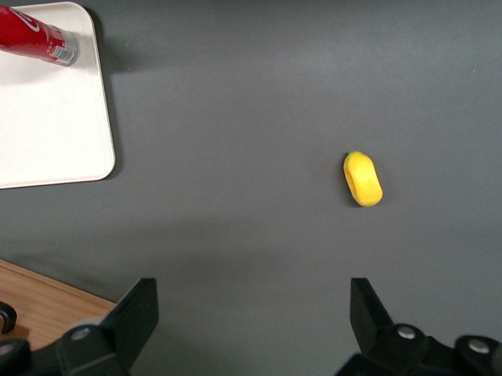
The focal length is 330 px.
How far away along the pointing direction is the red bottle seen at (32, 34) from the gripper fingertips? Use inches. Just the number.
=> 10.2
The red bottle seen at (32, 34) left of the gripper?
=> yes
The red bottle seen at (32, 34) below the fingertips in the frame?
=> no
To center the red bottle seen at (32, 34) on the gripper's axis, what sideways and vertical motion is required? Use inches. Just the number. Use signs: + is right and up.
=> (-10.9, 7.3)
